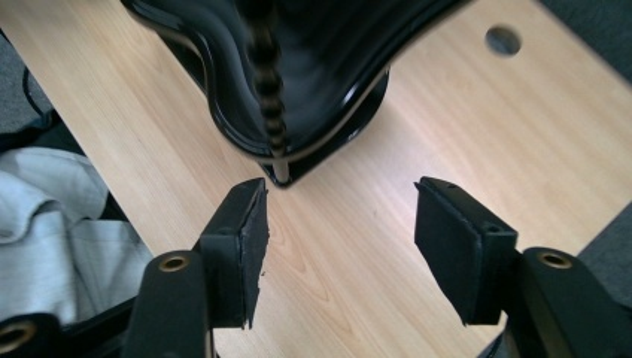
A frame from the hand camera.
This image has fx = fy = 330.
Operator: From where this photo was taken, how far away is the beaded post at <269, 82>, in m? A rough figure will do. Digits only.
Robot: 0.18
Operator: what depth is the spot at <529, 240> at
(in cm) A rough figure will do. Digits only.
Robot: 36
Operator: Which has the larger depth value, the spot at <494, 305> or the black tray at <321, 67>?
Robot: black tray at <321, 67>
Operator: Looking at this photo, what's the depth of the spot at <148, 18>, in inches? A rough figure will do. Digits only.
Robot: 12
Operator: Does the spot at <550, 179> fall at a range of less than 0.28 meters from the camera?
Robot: no
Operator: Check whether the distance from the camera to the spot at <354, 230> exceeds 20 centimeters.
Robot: yes
